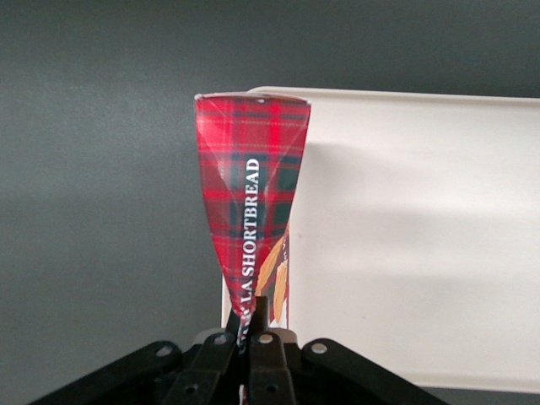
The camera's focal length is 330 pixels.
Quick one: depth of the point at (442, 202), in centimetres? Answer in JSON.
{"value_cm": 29.7}

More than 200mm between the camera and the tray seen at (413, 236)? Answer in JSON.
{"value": true}

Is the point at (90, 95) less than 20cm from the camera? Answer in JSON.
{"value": false}

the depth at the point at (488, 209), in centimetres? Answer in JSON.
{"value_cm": 29.7}

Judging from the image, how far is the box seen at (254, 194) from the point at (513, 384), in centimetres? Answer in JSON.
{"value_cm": 36.5}

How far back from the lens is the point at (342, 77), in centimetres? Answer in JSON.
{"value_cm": 28.7}

